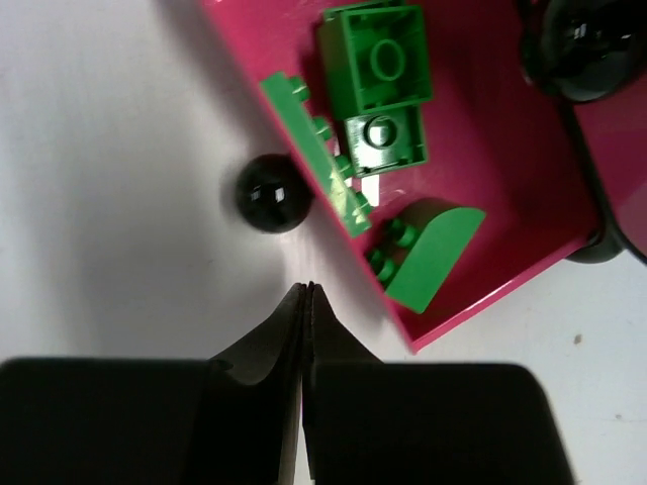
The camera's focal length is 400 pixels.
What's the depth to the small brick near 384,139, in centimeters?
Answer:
Estimated at 16.1 centimeters.
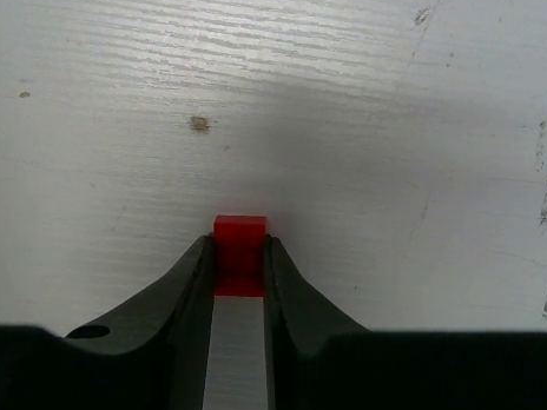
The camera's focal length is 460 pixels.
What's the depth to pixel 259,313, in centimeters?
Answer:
Estimated at 15.6 centimeters.
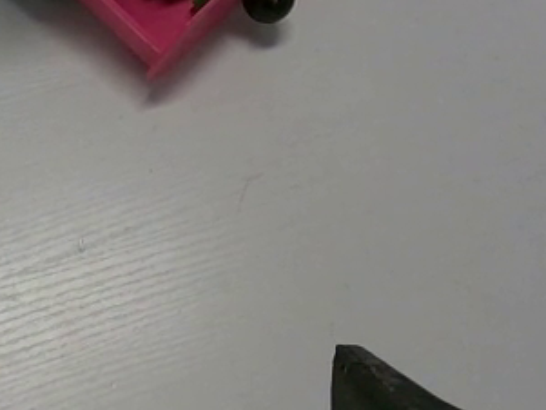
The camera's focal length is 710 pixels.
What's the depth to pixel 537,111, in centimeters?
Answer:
Estimated at 48.5 centimeters.
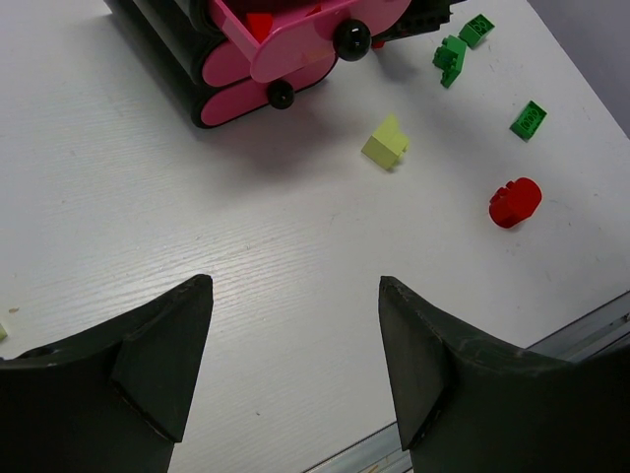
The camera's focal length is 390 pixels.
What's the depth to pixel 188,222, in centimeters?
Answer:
Estimated at 37.4 centimeters.
